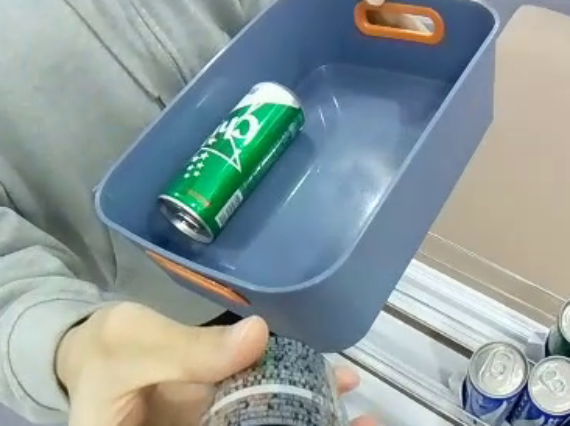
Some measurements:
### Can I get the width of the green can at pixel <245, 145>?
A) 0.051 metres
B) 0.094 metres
A

